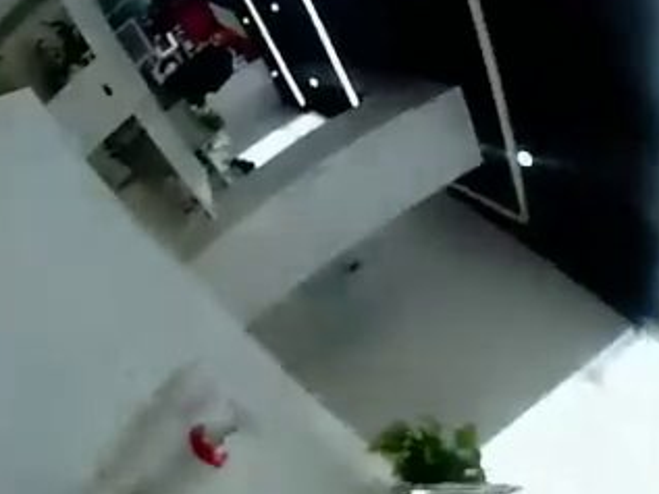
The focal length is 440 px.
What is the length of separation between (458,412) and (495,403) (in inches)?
9.75

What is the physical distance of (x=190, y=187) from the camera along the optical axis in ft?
7.85

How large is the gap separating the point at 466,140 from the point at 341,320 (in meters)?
1.66

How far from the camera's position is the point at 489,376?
2.61 meters

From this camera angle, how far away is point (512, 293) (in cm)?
297.6

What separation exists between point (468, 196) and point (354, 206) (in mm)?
1379

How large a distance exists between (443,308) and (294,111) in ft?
14.56

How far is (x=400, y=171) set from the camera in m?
2.98

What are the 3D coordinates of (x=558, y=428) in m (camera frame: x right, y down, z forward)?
(1.338, 1.053, 2.176)

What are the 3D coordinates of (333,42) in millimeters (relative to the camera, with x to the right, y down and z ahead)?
(-126, -2403, 4785)

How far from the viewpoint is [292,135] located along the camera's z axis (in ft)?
19.60

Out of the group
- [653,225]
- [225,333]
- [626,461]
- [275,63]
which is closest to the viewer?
[225,333]

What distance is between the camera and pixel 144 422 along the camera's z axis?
0.32m

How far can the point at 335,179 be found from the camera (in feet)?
9.43

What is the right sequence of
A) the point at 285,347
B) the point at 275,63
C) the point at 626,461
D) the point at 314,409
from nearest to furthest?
the point at 314,409 < the point at 626,461 < the point at 285,347 < the point at 275,63

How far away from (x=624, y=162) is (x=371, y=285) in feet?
6.99

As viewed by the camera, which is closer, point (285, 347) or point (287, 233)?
point (287, 233)

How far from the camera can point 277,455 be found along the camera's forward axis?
0.82 metres

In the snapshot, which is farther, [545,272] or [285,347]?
[285,347]

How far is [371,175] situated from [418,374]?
139.2 cm

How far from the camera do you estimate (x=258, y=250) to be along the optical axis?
2916 mm

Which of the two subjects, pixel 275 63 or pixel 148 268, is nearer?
pixel 148 268

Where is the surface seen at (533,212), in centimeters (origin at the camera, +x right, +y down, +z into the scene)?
(158.9, -33.2, 327.3)
